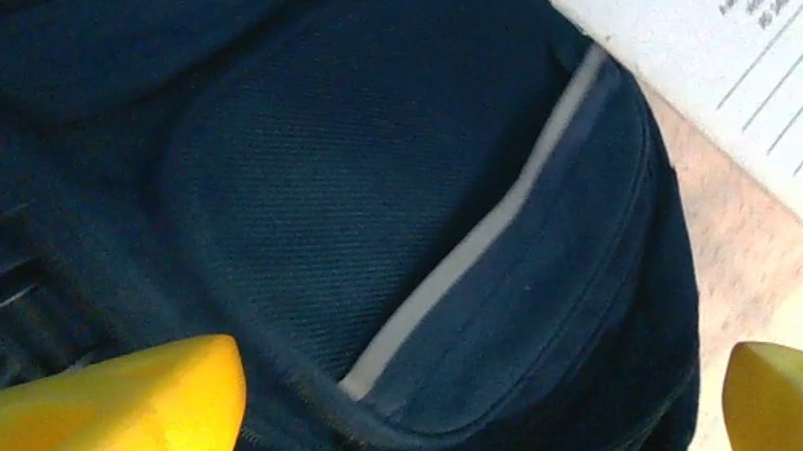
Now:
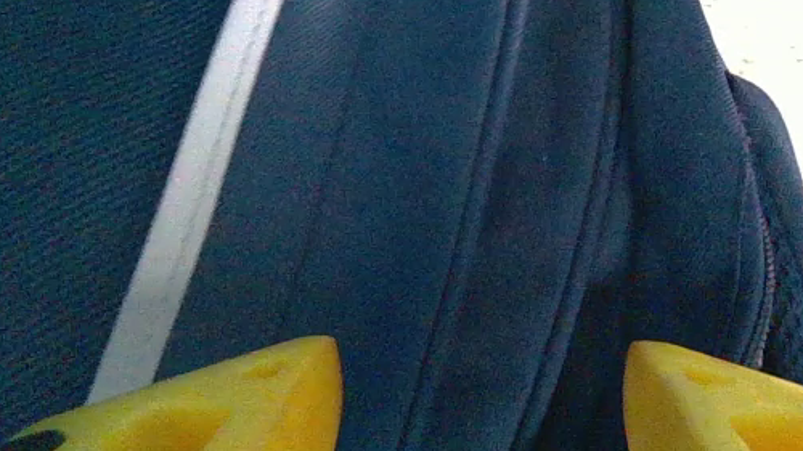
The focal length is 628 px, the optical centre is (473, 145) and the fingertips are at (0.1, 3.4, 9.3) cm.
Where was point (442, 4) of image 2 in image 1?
[607, 163]
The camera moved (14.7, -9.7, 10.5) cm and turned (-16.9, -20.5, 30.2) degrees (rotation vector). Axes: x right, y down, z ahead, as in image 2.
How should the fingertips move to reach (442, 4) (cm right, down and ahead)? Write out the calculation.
In image 1: (607, 163)
Lens distortion: small
With the camera's turn undone = (607, 163) rotated by (16.9, 20.5, -30.2) degrees = (813, -187)
Parallax in x = 813 − 442 = 371 px
Pixels from centre = 813 − 473 = 340 px
Depth = (focal length × move right − pixels from centre × move ahead) ÷ parallax = (628 × 14.7 − 340 × 10.5) ÷ 371 = (9231.6 − 3570) ÷ 371 = 5661.6 ÷ 371 = 15.3 cm
Right of the camera = (x − centre x) × depth ÷ focal length = (442 − 473) × 15.3 ÷ 628 = -0.8 cm
Down from the camera = (y − centre y) × depth ÷ focal length = (4 − 145) × 15.3 ÷ 628 = -3.4 cm
Offset = (right, down, depth) − fingertips = (-0.8, -3.4, 15.3) − (0.1, 3.4, 9.3) = (-0.9, -6.8, 6.0) cm
Between the fingers? no
